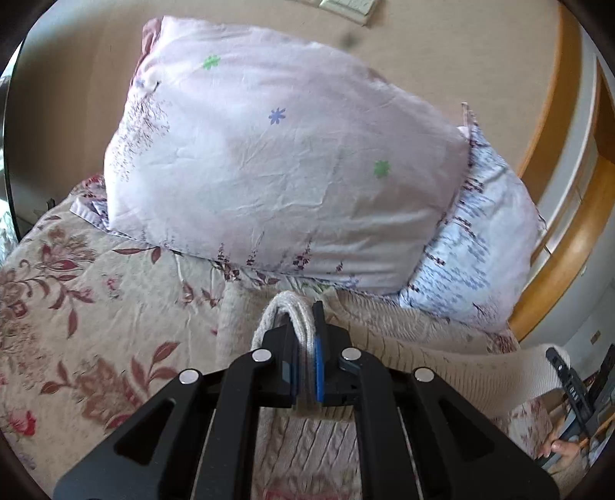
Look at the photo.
camera-to-point [402, 262] distance (millimeters):
359
estimated depth of point [420, 65] (millimeters):
291
far object point [245, 161] vs point [369, 191]:
point [369, 191]
point [429, 150] depth (millimeters):
276
